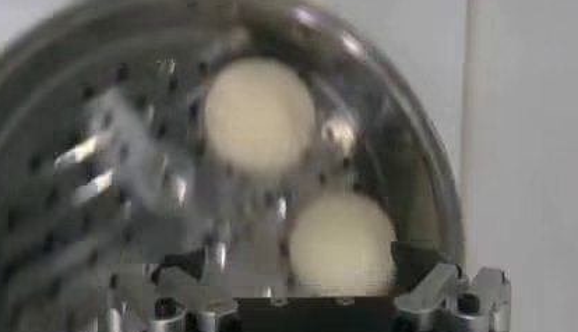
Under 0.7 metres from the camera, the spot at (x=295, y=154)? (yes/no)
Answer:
Yes
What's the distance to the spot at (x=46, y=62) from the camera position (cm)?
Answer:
Approx. 24.8 centimetres
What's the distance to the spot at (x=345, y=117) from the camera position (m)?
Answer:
Approx. 0.337 metres
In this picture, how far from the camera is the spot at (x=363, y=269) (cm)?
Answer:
Approx. 29.8 centimetres
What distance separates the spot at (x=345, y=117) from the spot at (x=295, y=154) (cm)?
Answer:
Approx. 6.2 centimetres
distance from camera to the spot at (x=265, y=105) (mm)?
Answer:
Approx. 284 millimetres
